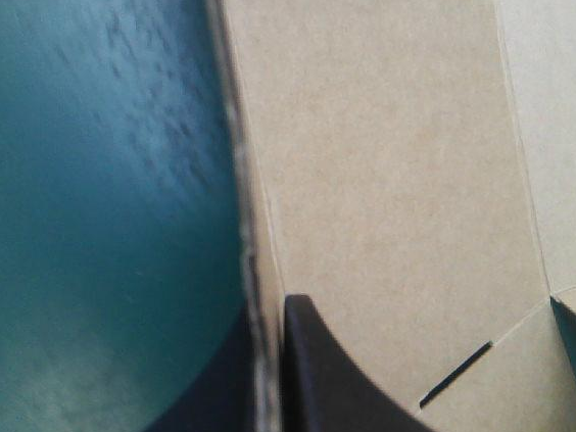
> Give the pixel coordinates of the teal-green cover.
(74, 184)
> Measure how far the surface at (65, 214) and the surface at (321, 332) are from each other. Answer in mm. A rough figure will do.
~184mm
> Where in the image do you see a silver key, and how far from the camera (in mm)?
not found
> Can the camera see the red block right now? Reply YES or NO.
NO
